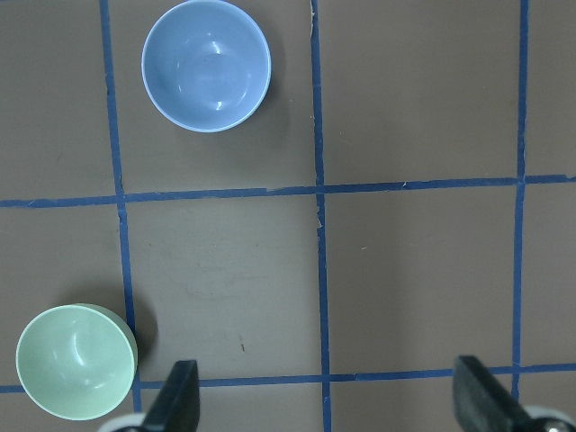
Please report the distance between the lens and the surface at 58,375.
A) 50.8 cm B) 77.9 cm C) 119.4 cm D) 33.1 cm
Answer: A)
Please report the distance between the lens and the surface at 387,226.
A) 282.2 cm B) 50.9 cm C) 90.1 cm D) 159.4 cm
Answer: B)
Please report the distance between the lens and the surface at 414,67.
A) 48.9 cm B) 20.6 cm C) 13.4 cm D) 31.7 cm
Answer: A)
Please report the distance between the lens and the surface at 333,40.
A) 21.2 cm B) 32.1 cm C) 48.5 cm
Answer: C)
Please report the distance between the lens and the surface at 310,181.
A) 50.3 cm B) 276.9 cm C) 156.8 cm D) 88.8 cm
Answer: A)
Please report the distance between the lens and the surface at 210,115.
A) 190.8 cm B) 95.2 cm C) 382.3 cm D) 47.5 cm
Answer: D)
